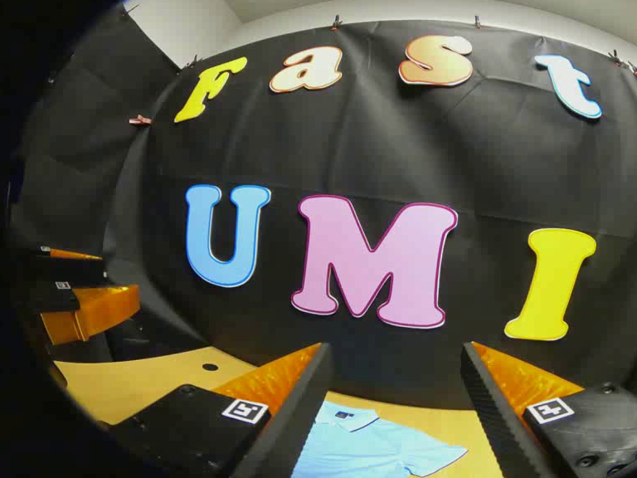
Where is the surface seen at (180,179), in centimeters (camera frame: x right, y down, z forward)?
(-47.5, -20.7, 78.0)

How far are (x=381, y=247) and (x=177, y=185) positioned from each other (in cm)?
69.1

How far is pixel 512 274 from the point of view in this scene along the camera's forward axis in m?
0.436

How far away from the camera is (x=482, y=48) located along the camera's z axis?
0.443 meters

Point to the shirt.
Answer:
(354, 463)

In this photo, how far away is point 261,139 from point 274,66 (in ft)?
1.022

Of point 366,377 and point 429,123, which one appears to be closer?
point 429,123

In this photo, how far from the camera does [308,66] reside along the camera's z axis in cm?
65.4

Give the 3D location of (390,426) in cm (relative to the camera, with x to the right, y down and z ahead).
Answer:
(12.9, 53.5, 49.3)

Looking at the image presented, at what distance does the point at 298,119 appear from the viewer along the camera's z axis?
64.5cm

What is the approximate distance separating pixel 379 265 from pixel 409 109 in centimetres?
42.2

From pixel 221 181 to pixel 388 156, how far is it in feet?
1.524

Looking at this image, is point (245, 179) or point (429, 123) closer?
point (429, 123)

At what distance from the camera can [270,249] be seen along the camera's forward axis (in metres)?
0.660

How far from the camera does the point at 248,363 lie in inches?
31.86

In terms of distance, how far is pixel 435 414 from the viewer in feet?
1.726

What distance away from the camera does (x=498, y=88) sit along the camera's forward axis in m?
0.432

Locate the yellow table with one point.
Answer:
(128, 383)

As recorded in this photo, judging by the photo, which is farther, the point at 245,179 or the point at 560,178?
the point at 245,179
